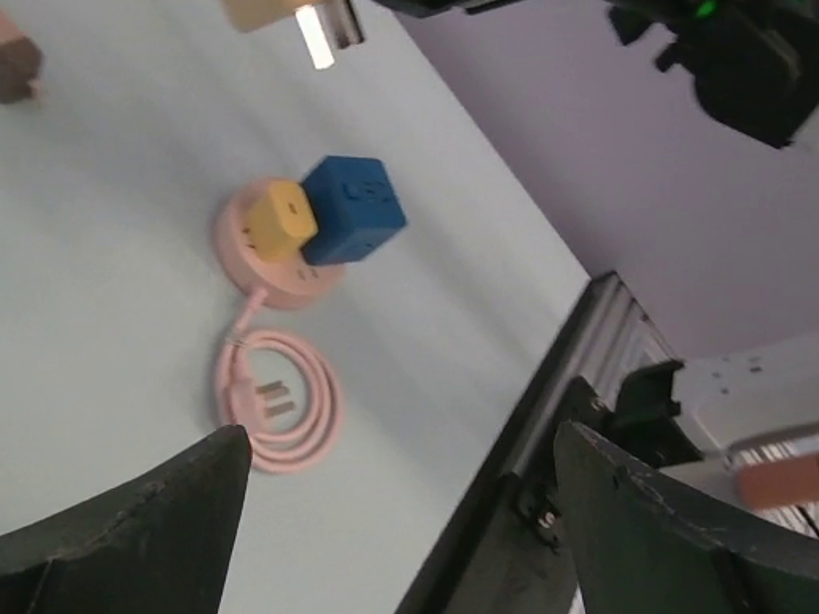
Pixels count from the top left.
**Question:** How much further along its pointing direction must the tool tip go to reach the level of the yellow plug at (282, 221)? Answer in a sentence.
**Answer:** The yellow plug at (282, 221) is 263 millimeters ahead.

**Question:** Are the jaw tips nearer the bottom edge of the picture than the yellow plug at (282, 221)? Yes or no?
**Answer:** Yes.

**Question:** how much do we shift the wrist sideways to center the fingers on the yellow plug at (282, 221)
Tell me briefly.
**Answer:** 81 millimeters to the left.

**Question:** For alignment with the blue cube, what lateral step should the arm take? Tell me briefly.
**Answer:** Just about 38 millimeters to the left.

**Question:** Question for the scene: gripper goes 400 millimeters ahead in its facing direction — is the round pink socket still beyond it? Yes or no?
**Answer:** no

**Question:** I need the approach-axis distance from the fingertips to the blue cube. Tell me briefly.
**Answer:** 296 millimeters ahead.

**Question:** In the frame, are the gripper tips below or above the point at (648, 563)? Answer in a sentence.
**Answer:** In the frame, the gripper tips are above the point at (648, 563).

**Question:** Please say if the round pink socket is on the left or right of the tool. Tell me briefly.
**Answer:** Left, no doubt.

